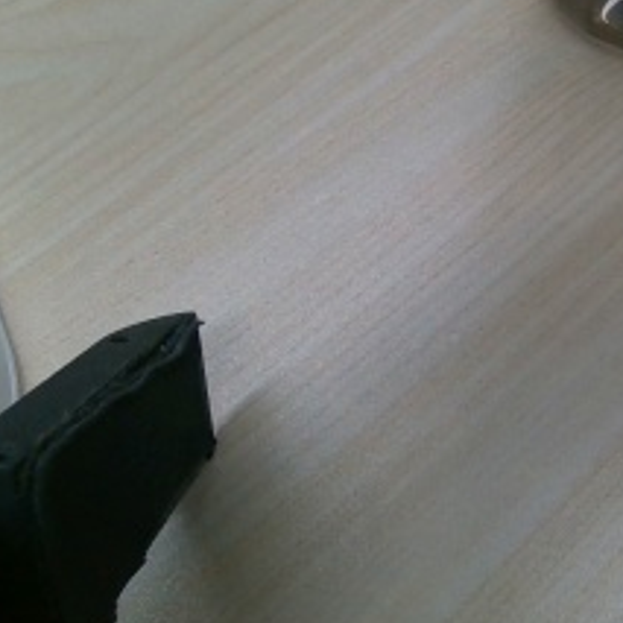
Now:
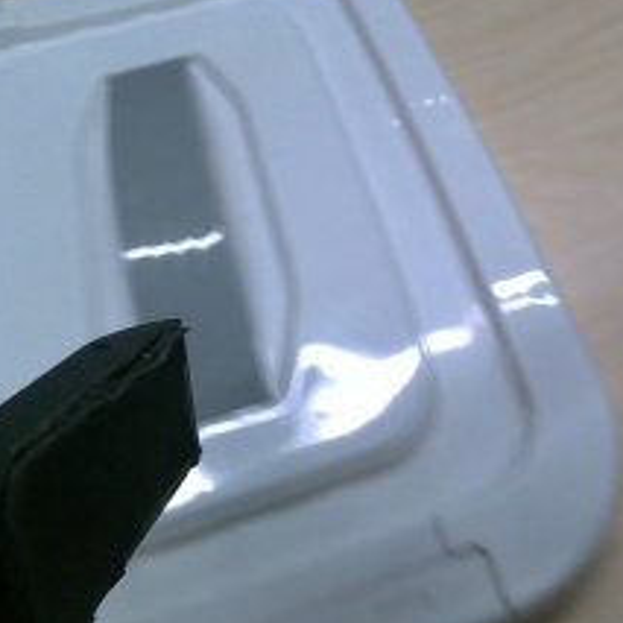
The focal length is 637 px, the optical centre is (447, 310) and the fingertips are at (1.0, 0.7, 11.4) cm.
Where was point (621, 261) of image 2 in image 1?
[74, 154]
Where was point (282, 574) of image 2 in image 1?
out of view
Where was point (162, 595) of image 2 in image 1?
out of view
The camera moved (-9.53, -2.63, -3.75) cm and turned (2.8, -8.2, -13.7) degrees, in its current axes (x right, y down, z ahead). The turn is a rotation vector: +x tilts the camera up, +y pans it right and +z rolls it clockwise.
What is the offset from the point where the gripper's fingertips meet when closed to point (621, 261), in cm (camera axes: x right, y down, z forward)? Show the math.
In image 1: (74, 154)
Lens distortion: small
Without the rotation = (74, 154) rotated by (-2.8, 8.2, 13.7) degrees = (230, 128)
Disparity in x = 230 - 621 = -391 px
Pixels from centre = 230 - 447 = -217 px
Depth = (focal length · move right - pixels from centre · move ahead) / disparity = (637 · (-9.53) - (-217) · (-3.75)) / (-391) = (-6070.61 - 813.75) / (-391) = -6884.36 / (-391) = 17.6 cm
Right of the camera = (x - centre x) · depth / focal length = (621 - 447) · 17.6 / 637 = 4.8 cm
Down from the camera = (y - centre y) · depth / focal length = (261 - 310) · 17.6 / 637 = -1.4 cm
From the fingertips = (right, down, depth) - fingertips = (4.8, -1.4, 17.6) - (1.0, 0.7, 11.4) = (3.8, -2.1, 6.2) cm
Is that point where the fingertips would close? no
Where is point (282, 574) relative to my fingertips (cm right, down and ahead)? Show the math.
In image 1: out of view, so can't triangulate
Estimated depth ≈ 13.8 cm
Right of the camera = (x - centre x) · depth / focal length = (282 - 447) · 13.8 / 637 = -3.6 cm
Down from the camera = (y - centre y) · depth / focal length = (574 - 310) · 13.8 / 637 = 5.7 cm
From the fingertips = (right, down, depth) - fingertips = (-3.6, 5.7, 13.8) - (1.0, 0.7, 11.4) = (-4.6, 5.0, 2.4) cm
Is that point where the fingertips would close? no
